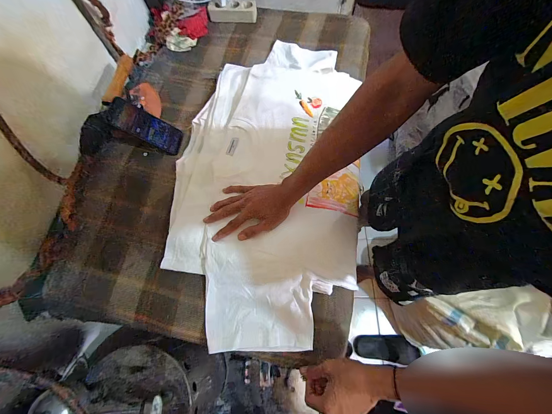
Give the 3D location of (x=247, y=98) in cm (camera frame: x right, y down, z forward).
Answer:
(-7.7, -29.6, 65.7)

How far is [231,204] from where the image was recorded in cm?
52.5

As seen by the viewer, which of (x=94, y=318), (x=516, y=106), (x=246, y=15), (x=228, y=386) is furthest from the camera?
(x=228, y=386)

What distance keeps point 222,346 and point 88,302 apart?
305mm

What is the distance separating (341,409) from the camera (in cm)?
35.5

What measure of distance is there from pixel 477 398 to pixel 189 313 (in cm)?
76.9

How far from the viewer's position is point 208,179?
0.572m

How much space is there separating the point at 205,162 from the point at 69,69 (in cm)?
38.7

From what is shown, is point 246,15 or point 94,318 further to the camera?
point 246,15

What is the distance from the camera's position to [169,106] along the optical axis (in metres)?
0.706

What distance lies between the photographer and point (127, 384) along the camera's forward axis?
646mm

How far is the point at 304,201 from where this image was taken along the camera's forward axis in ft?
1.753

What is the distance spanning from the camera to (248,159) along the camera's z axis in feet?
1.970

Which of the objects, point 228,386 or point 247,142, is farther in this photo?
point 228,386

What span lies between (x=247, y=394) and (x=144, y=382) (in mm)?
541

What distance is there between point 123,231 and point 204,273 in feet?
0.759

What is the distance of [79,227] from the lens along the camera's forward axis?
531 mm

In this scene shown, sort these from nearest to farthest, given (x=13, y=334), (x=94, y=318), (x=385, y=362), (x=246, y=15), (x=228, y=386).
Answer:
(x=94, y=318) → (x=13, y=334) → (x=246, y=15) → (x=228, y=386) → (x=385, y=362)

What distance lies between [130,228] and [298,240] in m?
0.397

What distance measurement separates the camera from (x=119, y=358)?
2.208 feet

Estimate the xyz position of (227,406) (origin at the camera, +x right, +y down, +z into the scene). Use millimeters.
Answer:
(-186, 762, 925)

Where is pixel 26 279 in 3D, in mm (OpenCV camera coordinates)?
(-502, 146, 487)

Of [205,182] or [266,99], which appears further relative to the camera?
[266,99]
